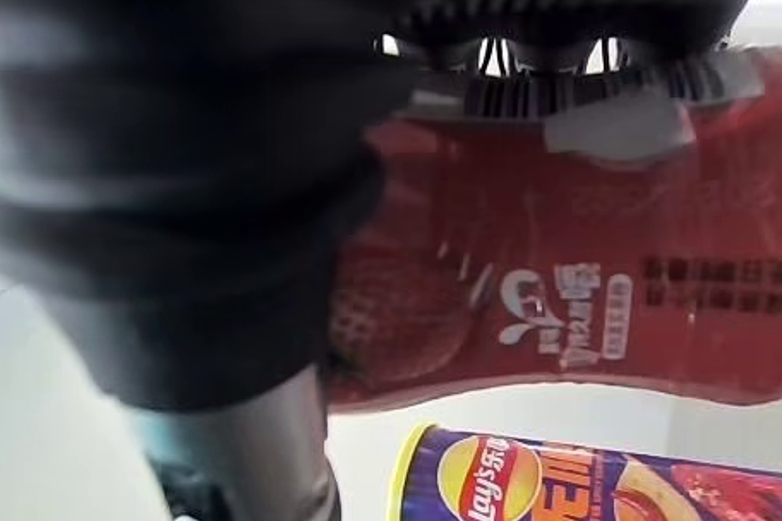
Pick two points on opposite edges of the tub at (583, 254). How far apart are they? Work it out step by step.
Real span ≈ 5.2 cm
Edges: (583, 74), (583, 383)
Span in the image = 383 - 74 = 309 px
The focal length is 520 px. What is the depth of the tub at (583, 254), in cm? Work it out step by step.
Distance from the camera = focal length * real span / span in the image = 520 * 5.2 / 309 = 8.8 cm
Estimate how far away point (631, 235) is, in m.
0.081
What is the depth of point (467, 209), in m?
0.083
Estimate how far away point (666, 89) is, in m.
0.083
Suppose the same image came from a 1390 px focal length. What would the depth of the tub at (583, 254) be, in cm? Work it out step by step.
Distance from the camera = focal length * real span / span in the image = 1390 * 5.2 / 309 = 23.4 cm
